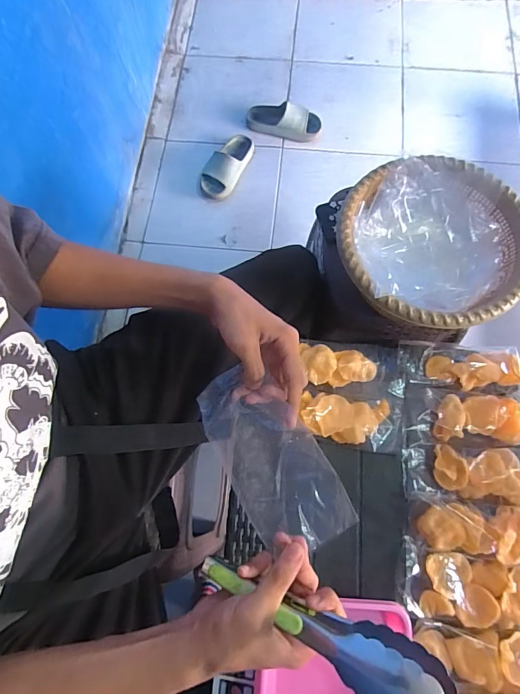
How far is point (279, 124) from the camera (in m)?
1.265
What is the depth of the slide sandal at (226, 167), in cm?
126.0
